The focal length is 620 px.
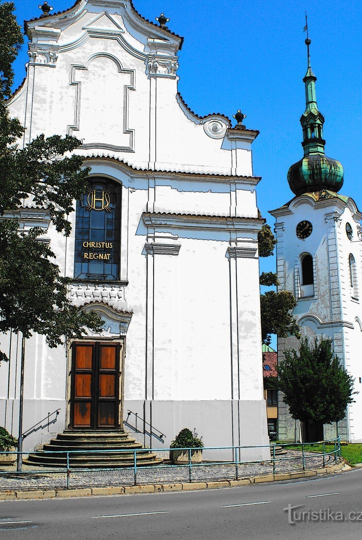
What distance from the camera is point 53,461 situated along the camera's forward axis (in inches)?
737

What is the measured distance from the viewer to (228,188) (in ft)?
78.7

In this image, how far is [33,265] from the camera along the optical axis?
50.7 feet

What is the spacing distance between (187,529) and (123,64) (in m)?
19.4

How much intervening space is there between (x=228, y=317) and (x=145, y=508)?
11881 millimetres

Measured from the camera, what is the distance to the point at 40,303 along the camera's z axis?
1530cm

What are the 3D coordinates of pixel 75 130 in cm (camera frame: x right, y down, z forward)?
(-393, -519, 2318)

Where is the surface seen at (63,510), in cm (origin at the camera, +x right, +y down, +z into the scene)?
(-207, 424, 1106)

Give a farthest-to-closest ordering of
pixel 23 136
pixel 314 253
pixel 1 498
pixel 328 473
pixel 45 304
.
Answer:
pixel 314 253, pixel 23 136, pixel 328 473, pixel 45 304, pixel 1 498

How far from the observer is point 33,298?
15136 millimetres

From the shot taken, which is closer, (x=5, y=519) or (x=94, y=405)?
(x=5, y=519)

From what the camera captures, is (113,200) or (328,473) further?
(113,200)

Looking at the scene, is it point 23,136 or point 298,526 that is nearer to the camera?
point 298,526

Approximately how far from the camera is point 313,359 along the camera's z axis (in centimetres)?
3190

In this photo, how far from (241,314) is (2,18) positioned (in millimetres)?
12622

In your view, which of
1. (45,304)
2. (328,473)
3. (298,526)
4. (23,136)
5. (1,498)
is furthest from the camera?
(23,136)

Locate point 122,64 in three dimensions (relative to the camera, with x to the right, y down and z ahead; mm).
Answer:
(-2291, -8004, 24188)

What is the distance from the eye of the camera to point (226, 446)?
2168 cm

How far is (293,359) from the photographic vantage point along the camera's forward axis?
105 ft

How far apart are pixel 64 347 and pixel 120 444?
3.84 meters

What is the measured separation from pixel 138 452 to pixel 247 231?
926 cm

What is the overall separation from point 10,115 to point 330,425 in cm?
2733

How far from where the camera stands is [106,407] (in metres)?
21.3
